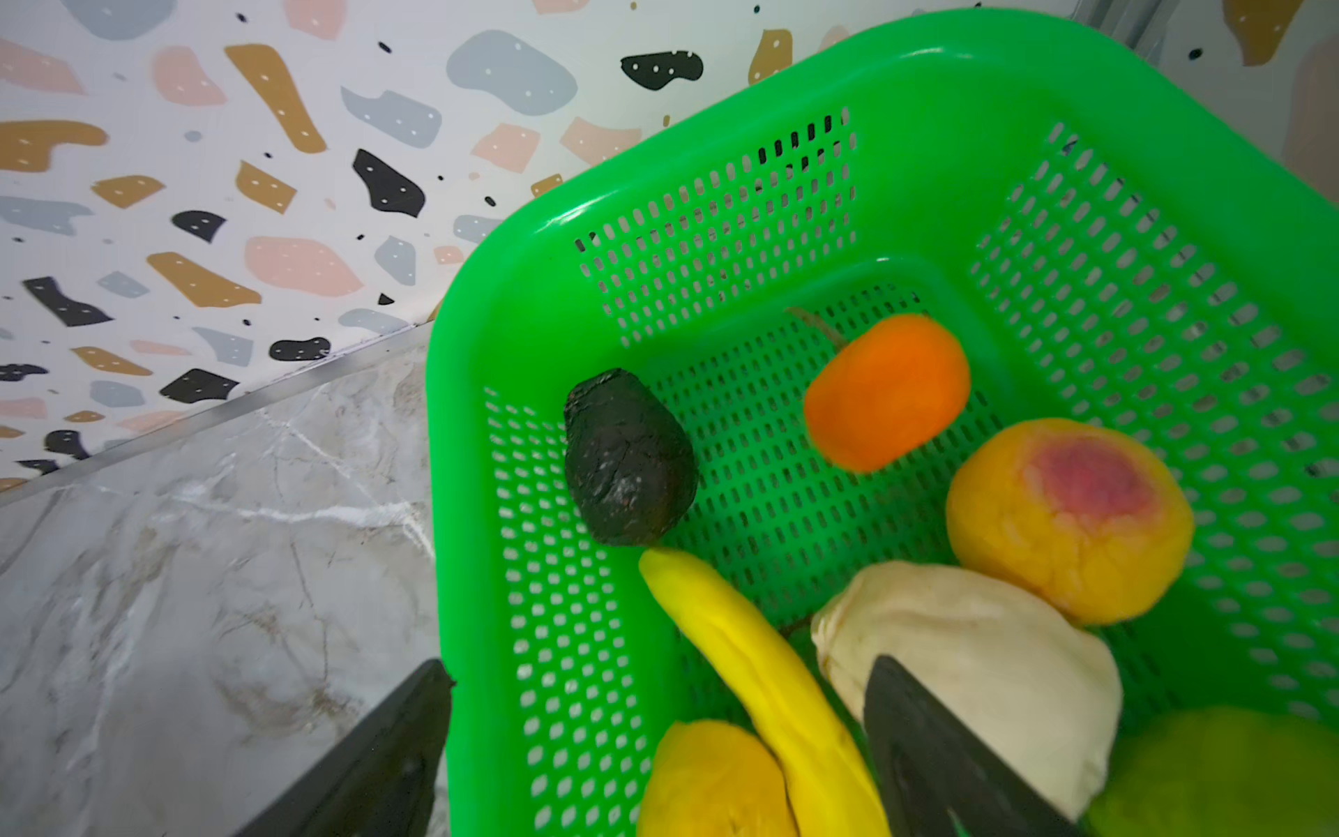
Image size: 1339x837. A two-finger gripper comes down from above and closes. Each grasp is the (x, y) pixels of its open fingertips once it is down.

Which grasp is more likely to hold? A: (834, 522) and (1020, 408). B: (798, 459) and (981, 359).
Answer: B

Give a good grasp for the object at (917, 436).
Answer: [[838, 341], [924, 478]]

